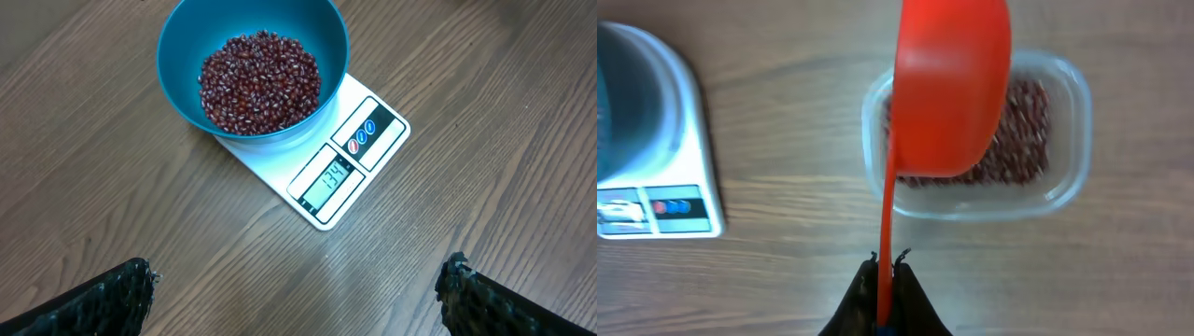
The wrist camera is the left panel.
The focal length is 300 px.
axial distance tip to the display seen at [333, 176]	20.9 cm
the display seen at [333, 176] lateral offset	right by 3.6 cm
